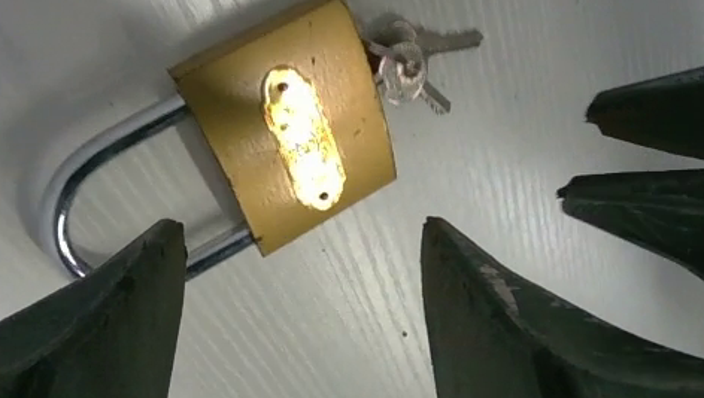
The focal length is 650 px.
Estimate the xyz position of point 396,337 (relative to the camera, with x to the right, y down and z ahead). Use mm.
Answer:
(17, 55, 267)

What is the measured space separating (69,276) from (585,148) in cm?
20.1

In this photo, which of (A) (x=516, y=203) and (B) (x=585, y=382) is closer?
(B) (x=585, y=382)

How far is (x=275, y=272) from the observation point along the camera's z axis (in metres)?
0.22

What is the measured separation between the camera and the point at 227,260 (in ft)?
0.68

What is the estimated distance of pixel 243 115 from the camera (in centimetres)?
16.6

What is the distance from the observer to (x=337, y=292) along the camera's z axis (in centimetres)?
23.8

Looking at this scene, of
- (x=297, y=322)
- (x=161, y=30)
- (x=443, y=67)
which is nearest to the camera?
(x=161, y=30)

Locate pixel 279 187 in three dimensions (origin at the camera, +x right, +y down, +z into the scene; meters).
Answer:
(-0.021, -0.004, 0.182)

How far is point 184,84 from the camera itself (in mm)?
156

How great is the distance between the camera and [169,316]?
0.421ft

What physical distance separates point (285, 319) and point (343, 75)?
0.10 m

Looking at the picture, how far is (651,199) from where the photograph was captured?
137mm

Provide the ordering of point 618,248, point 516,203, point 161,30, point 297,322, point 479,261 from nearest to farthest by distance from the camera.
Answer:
point 479,261, point 161,30, point 297,322, point 516,203, point 618,248

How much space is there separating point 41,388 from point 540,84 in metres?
0.21

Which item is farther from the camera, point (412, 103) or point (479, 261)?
point (412, 103)

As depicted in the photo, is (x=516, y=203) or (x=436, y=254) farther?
(x=516, y=203)

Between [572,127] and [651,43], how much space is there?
46mm

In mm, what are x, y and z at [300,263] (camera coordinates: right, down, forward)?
(-18, 22, 222)

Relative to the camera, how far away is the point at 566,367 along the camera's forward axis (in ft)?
0.23

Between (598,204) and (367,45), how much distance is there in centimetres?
8.0

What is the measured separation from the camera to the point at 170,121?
17.3 cm

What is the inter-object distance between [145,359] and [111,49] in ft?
0.28
